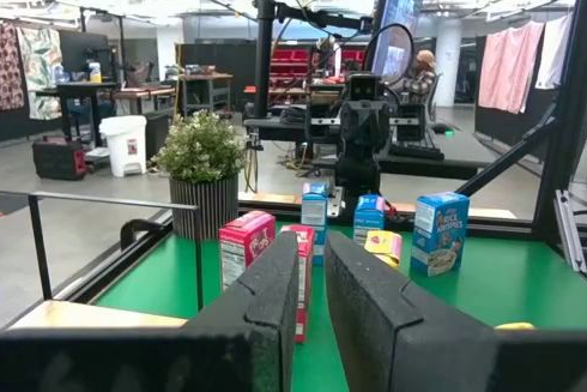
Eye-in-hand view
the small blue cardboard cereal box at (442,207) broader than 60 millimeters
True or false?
true
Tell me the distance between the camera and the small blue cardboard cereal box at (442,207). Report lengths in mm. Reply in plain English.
The distance between the lens and the small blue cardboard cereal box at (442,207) is 581 millimeters.
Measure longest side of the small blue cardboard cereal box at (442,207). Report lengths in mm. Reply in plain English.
The maximum extent of the small blue cardboard cereal box at (442,207) is roughly 129 millimeters.
